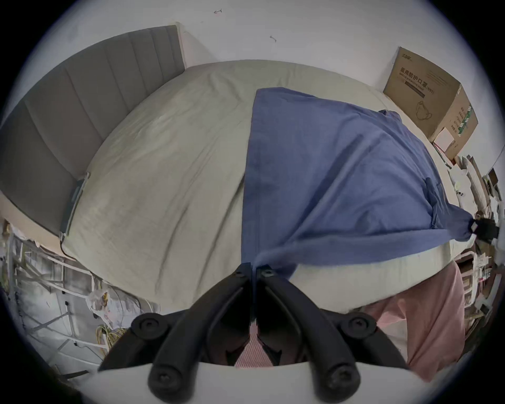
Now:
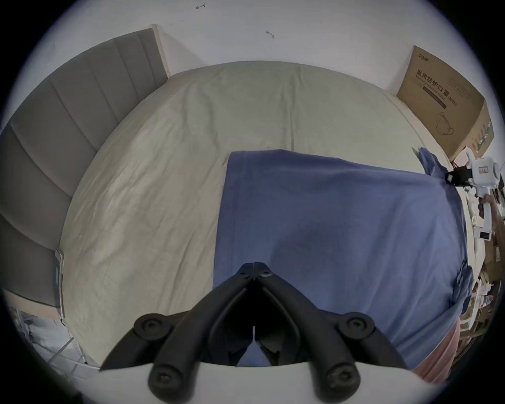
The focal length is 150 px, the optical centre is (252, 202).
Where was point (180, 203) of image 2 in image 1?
[217, 118]
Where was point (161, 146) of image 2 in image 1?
[198, 99]
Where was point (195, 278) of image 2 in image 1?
[227, 145]
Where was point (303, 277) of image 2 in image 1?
[294, 146]
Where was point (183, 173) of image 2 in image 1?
[218, 108]
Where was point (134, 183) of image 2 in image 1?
[179, 115]
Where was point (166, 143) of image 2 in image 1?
[202, 98]
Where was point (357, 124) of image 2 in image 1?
[332, 98]
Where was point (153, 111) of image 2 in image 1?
[182, 85]
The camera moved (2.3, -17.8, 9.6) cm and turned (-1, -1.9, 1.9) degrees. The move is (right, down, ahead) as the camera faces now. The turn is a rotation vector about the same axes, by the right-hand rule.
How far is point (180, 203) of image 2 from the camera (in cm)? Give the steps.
In image 1: (217, 118)
Lens distortion: too large to triangulate
Depth ~ 17.8 cm
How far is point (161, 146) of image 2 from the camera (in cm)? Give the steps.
In image 1: (198, 99)
Lens distortion: too large to triangulate
Depth ~ 23.4 cm
